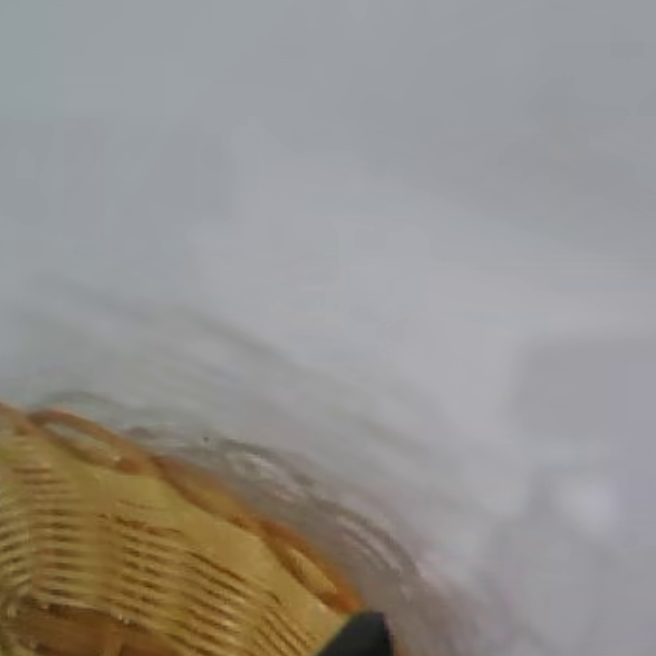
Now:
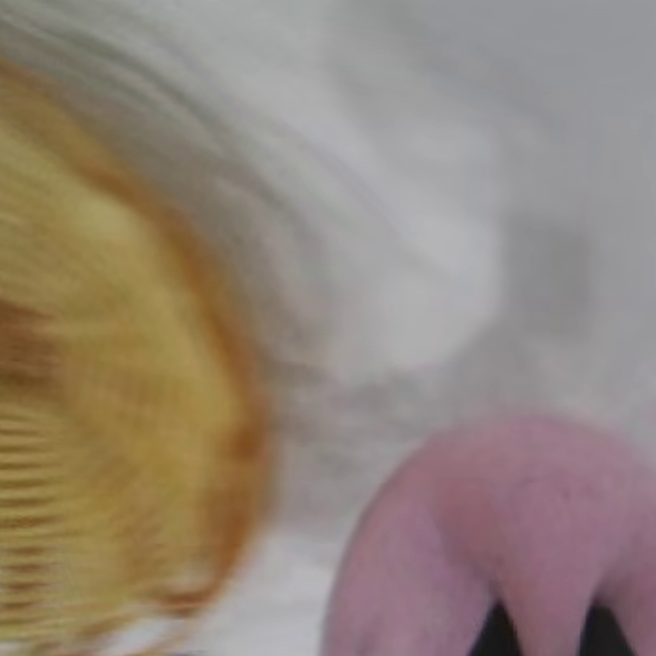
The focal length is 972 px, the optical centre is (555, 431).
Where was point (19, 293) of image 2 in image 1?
out of view
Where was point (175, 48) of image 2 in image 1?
[367, 498]
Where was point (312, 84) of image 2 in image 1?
[459, 516]
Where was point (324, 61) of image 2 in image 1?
[467, 501]
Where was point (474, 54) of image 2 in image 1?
[570, 491]
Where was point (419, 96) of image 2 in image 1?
[533, 520]
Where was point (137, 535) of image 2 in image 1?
out of view
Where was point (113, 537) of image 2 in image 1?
out of view
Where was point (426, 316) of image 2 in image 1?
out of view
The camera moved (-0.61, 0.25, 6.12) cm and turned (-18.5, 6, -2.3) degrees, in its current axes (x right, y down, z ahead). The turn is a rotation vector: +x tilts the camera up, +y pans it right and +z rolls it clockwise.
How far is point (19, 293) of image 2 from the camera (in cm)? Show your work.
Same point in image 1: out of view, so can't triangulate
Depth ~ 17.2 cm
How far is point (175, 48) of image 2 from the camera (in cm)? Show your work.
Same point in image 1: (367, 498)
Lens distortion: small
With the camera's turn undone = (367, 498) rotated by (18.5, -6, 2.3) degrees = (254, 165)
Shift in y = 165 - 48 = 117 px
Pixels from centre = 165 - 431 = -266 px
Depth = (focal length * move down - pixels from centre * move ahead) / shift = (972 * 0.25 - (-266) * 6.12) / 117 = (243 - (-1627.92)) / 117 = 1870.92 / 117 = 16.0 cm
